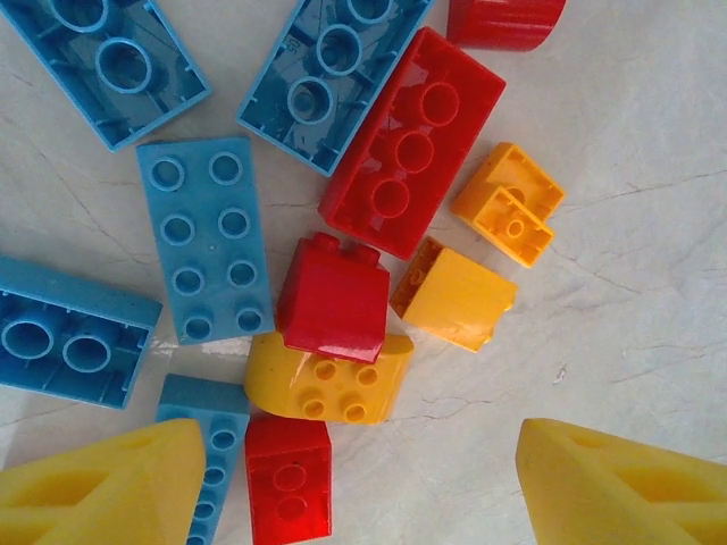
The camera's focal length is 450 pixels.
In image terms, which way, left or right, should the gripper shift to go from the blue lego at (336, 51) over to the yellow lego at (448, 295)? right
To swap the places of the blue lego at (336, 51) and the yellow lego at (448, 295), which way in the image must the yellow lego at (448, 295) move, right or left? left
